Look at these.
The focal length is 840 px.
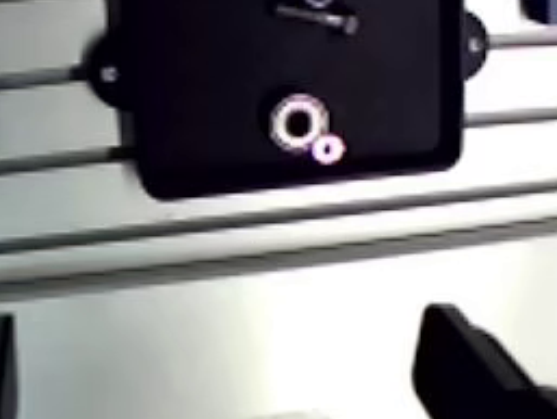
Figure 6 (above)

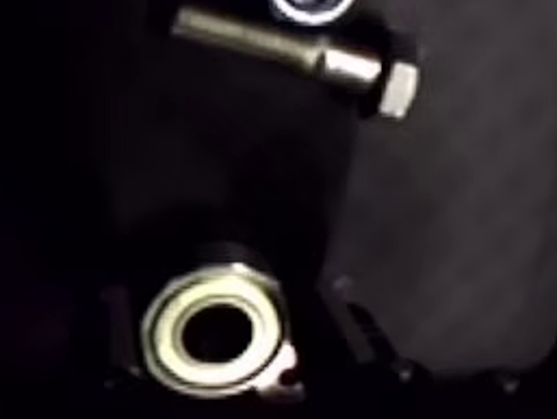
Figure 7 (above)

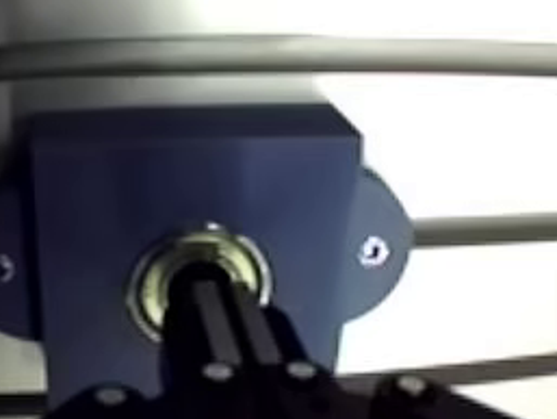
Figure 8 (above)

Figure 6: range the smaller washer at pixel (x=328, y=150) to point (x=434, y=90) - 78 mm
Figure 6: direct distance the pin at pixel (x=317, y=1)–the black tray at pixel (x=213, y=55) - 67 mm
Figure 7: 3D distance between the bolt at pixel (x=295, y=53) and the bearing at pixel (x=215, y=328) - 65 mm
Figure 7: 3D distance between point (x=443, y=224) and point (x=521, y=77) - 38 mm
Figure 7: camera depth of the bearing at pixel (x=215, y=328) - 182 mm
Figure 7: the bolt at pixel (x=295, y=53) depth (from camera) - 152 mm
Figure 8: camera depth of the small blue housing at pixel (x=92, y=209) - 180 mm
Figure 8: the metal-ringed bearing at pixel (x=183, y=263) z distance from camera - 188 mm
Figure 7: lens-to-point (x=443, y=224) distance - 189 mm
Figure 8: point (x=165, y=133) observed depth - 183 mm
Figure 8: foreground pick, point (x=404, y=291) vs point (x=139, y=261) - point (x=139, y=261)
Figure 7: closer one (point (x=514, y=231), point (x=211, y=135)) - point (x=211, y=135)
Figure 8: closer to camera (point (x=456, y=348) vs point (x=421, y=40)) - point (x=421, y=40)
